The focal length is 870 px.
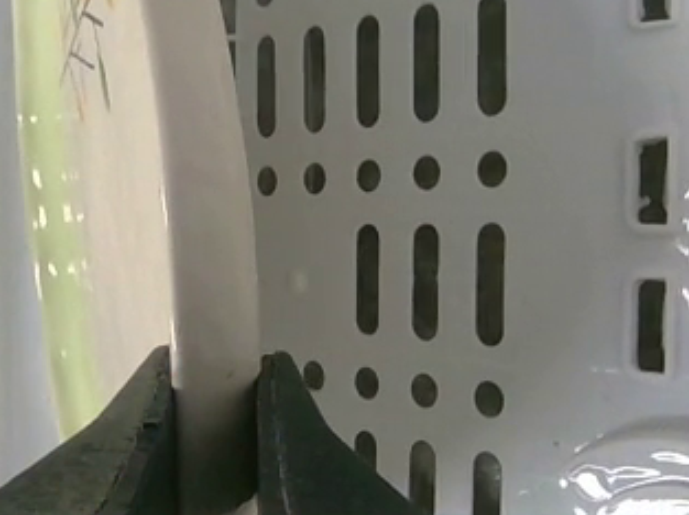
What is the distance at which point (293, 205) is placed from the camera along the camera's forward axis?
0.253 meters

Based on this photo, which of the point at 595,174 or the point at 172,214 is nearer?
the point at 172,214

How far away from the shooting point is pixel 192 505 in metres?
0.121

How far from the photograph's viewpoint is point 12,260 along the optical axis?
0.333 metres

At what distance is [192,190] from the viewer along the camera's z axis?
0.116 m

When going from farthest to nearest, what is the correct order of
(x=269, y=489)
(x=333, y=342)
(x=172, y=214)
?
(x=333, y=342), (x=172, y=214), (x=269, y=489)

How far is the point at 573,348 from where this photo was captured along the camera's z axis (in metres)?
0.208

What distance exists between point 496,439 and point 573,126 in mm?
78

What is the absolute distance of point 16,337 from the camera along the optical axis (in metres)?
0.338

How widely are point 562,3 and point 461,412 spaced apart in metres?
0.103

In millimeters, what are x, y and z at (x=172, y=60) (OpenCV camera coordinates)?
(-23, -27, 116)

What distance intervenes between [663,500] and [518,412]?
37 millimetres

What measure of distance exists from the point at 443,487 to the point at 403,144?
9.1 cm

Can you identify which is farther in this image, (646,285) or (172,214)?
(646,285)

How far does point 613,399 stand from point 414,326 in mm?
53

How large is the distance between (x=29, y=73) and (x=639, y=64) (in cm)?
18.3

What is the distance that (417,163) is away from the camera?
23.2 centimetres

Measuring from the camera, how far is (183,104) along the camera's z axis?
0.116 metres

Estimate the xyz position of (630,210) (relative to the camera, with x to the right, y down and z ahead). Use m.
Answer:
(0.063, -0.010, 0.200)

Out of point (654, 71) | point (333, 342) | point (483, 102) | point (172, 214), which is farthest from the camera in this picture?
point (333, 342)

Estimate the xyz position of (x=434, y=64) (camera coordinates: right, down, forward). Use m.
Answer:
(0.023, -0.050, 0.227)

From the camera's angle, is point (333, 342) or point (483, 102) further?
point (333, 342)

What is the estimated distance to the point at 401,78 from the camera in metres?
0.232
